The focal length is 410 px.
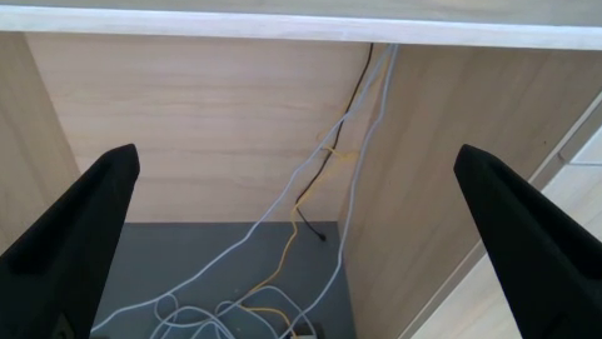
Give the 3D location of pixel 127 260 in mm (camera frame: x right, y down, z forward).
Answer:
(-504, 266, 1198)

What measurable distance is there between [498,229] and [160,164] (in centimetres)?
108.2

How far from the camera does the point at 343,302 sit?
1203mm

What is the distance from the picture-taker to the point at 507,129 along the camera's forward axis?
550 millimetres

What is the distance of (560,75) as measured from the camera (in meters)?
0.466

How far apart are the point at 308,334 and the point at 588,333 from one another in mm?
1128

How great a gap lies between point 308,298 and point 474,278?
0.634 meters

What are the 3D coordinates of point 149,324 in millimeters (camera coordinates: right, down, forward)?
(-400, 412, 1097)

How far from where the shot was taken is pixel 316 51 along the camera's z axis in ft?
2.962

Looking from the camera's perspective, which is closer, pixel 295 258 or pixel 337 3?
pixel 337 3

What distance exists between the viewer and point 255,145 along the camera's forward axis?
108.5cm

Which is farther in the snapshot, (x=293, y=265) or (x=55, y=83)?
(x=293, y=265)

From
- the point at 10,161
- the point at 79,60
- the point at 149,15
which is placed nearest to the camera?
the point at 149,15

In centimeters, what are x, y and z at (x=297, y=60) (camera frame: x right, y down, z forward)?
(-0.8, -23.3, 91.1)

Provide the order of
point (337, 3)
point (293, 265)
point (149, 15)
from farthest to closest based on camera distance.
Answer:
point (293, 265) → point (337, 3) → point (149, 15)

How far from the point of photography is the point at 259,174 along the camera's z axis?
3.825 feet

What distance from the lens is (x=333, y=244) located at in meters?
1.308

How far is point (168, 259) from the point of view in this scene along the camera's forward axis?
1218mm

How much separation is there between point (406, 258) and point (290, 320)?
453mm

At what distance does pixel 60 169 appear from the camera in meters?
0.978

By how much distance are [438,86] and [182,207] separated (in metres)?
0.823

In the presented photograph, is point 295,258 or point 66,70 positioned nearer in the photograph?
point 66,70

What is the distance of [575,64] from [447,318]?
475 mm
